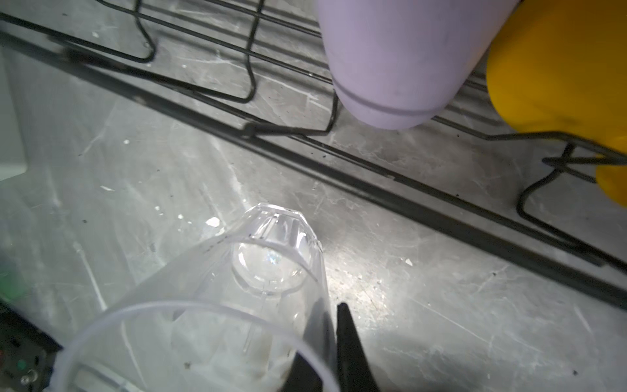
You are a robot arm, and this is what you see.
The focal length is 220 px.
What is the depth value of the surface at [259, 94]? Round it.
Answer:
19 centimetres
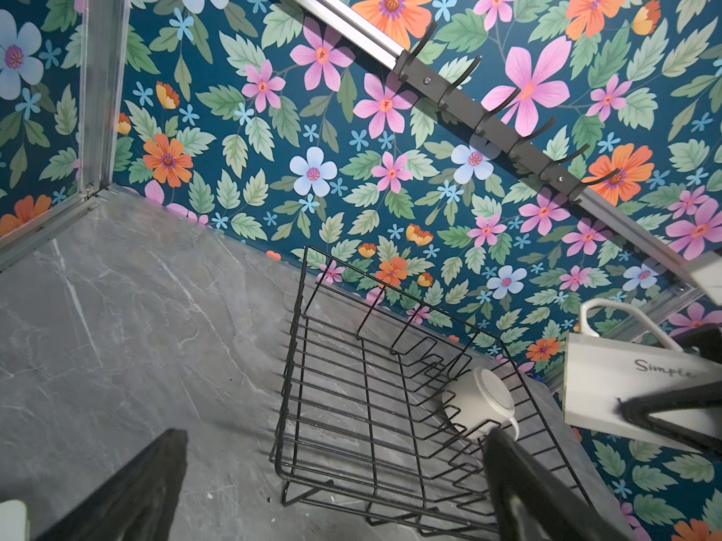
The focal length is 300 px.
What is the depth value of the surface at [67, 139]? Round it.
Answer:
45 centimetres
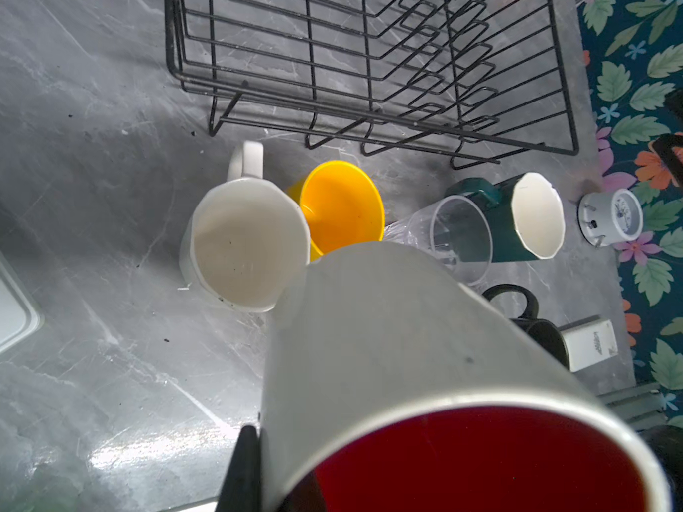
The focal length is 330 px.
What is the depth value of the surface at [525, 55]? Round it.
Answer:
64 centimetres
